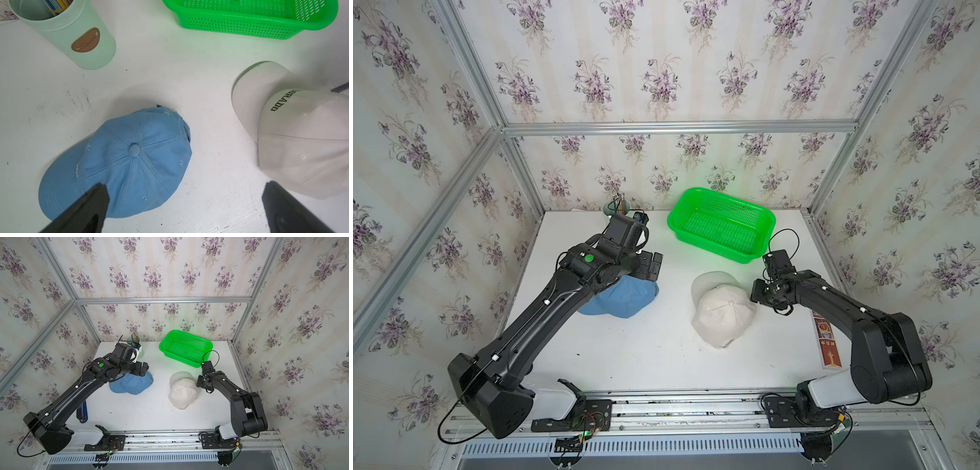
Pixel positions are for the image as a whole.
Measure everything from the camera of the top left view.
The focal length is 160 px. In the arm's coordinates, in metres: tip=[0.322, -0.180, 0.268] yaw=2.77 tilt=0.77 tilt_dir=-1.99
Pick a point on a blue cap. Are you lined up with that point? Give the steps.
Blue cap: pixel (132, 163)
Spot straight below the gripper: (182, 164)
Gap right in the image ≈ -0.071 m
Gap up in the image ≈ 0.006 m
Image right, in the arm's axes = (cos(yaw), sin(yaw)) = (cos(2.77), sin(2.77)) = (-0.932, 0.363)
Image up, in the arm's axes = (-sin(yaw), cos(yaw)) = (-0.363, -0.932)
Move = gap right × image right + gap up × image up = -0.071 × (-0.932, 0.363) + 0.006 × (-0.363, -0.932) = (0.064, -0.031) m
Target = tip + move = (0.322, -0.180) + (0.064, -0.031) = (0.386, -0.211) m
Length of the move = √(0.064² + (-0.031)²) = 0.071 m
Lined up (within 0.02 m)? 0.071 ≥ 0.02, so no
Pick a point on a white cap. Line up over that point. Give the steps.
White cap: pixel (309, 140)
Spot straight below the gripper: (182, 164)
Gap right in the image ≈ 0.200 m
Gap up in the image ≈ 0.034 m
Image right, in the arm's axes = (cos(yaw), sin(yaw)) = (cos(2.77), sin(2.77)) = (-0.932, 0.363)
Image up, in the arm's axes = (-sin(yaw), cos(yaw)) = (-0.363, -0.932)
Move = gap right × image right + gap up × image up = 0.200 × (-0.932, 0.363) + 0.034 × (-0.363, -0.932) = (-0.199, 0.041) m
Target = tip + move = (0.322, -0.180) + (-0.199, 0.041) = (0.123, -0.139) m
Length of the move = √((-0.199)² + 0.041²) = 0.203 m
Lined up already (within 0.02 m)? 0.203 ≥ 0.02, so no
